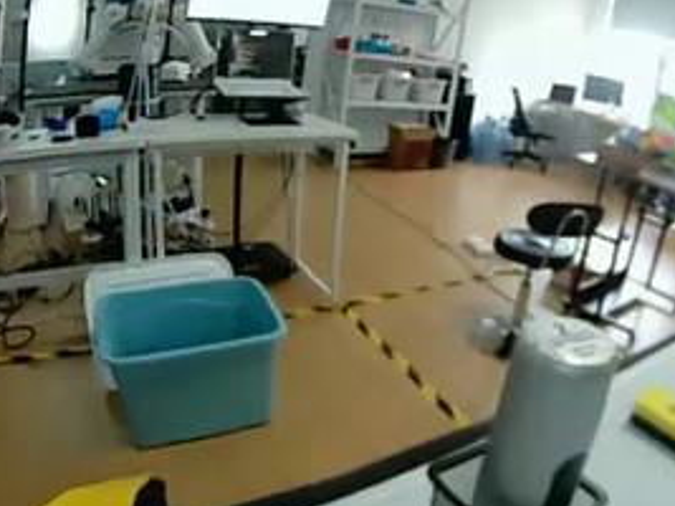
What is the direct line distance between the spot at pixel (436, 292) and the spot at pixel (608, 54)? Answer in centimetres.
405.4 centimetres

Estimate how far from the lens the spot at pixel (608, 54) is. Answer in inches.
191.6 inches

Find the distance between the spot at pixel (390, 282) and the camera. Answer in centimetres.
254.1 centimetres

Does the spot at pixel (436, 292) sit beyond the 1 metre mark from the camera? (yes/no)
yes

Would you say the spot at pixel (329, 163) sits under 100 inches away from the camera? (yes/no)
no

